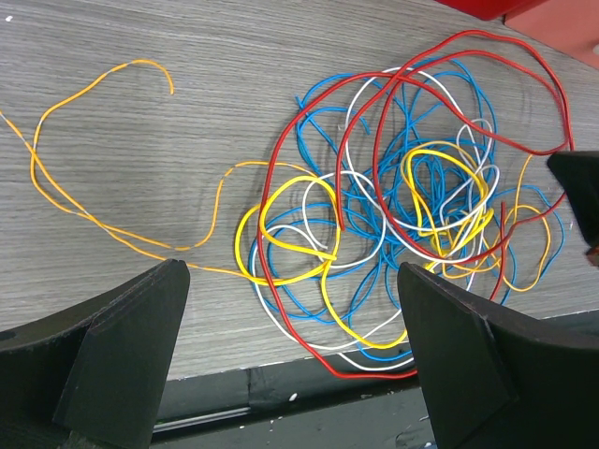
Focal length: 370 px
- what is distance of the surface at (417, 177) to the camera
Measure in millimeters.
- 299 millimeters
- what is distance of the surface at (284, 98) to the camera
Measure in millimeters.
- 253 millimeters
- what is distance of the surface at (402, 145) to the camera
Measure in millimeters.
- 286 millimeters
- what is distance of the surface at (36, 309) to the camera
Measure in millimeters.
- 210 millimeters
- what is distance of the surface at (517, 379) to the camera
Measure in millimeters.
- 70 millimeters
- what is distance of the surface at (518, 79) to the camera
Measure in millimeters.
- 332 millimeters
